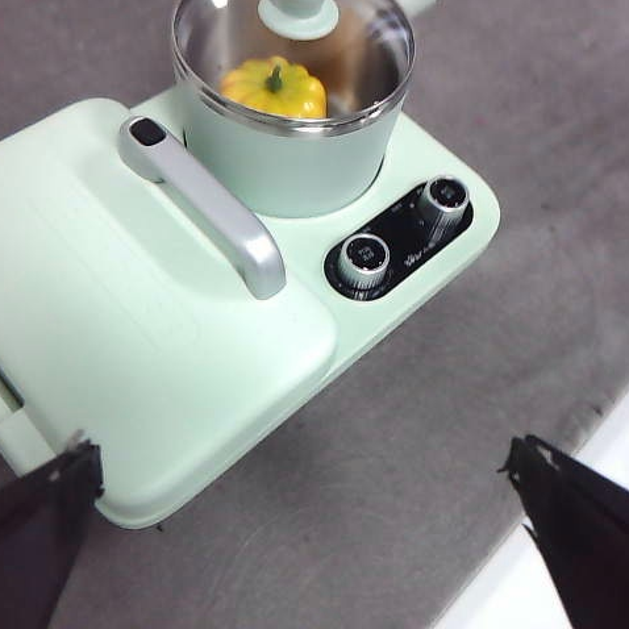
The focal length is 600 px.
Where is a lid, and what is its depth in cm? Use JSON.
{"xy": [358, 50], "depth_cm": 40.1}
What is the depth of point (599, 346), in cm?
47.0
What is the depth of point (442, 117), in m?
0.572
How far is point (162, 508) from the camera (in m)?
0.317
